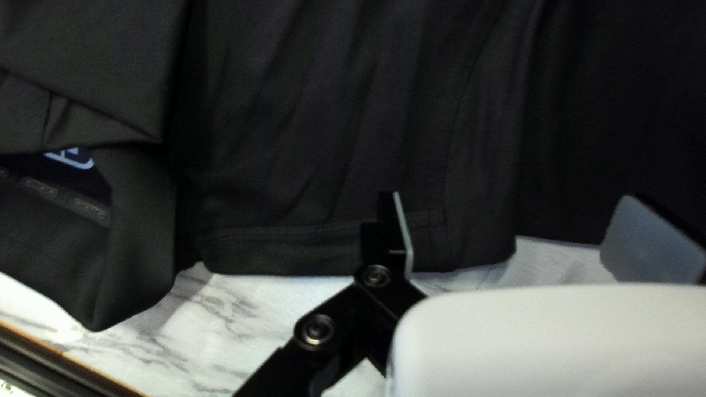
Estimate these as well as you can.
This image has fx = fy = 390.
[request] Tell me how far it is between the stitched hem at (317,233) and the spot at pixel (271,357).
[reply] around 12.2 cm
[request] How far is the spot at pixel (363,192) located from the spot at pixel (295,223)?
[reply] around 4.2 cm
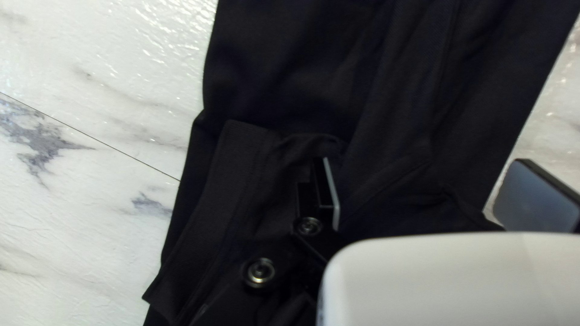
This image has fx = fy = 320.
[request] Tell me how far it is between the folded-in sleeve at (238,175) and the spot at pixel (528,87).
[reply] around 17.8 cm
[request] How far is the spot at pixel (73,19) located from the spot at pixel (523,241)?
[reply] around 26.7 cm
